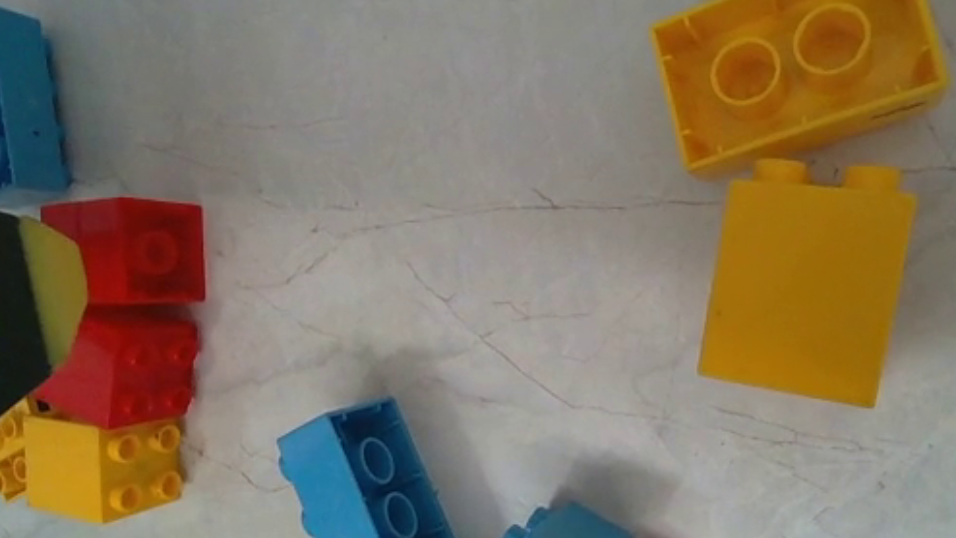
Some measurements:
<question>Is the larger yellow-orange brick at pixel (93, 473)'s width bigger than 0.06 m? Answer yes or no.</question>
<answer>No.</answer>
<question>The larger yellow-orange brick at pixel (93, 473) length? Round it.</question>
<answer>It measures roughly 0.05 m.</answer>
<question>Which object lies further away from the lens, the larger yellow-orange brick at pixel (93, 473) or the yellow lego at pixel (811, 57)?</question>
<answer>That would be the larger yellow-orange brick.</answer>
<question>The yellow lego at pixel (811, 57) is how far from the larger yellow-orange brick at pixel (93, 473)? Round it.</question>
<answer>Looks like 0.23 m.</answer>
